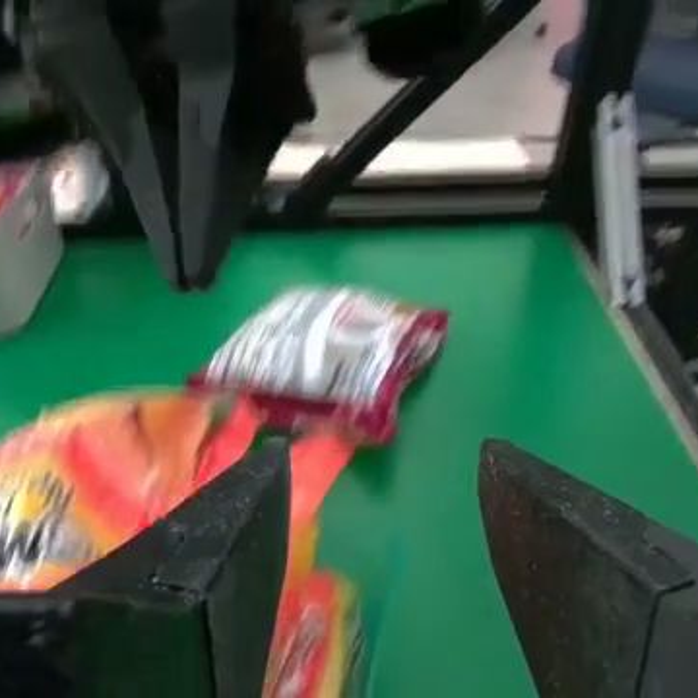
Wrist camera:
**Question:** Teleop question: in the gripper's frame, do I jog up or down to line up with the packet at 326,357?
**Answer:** down

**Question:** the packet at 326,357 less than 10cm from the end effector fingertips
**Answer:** no

